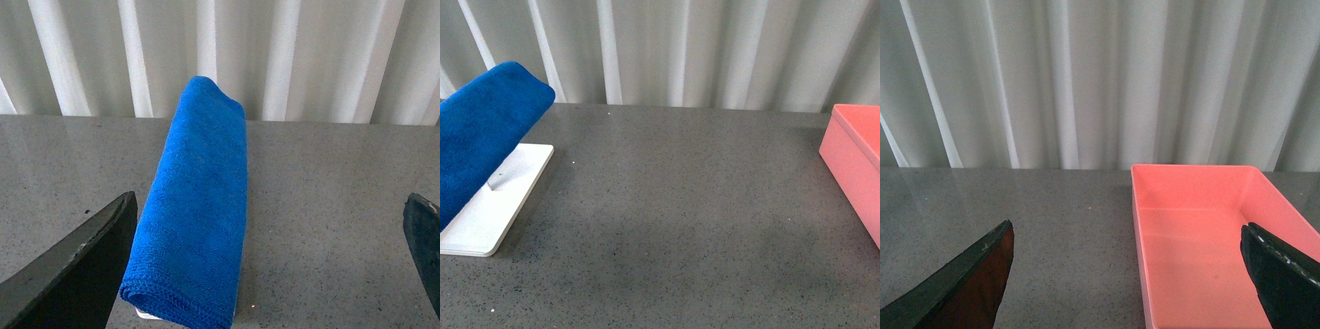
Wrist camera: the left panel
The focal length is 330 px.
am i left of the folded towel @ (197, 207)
No
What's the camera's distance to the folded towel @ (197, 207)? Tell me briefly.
Close to 32.0 cm.
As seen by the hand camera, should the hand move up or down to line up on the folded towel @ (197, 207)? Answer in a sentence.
The gripper should go down.
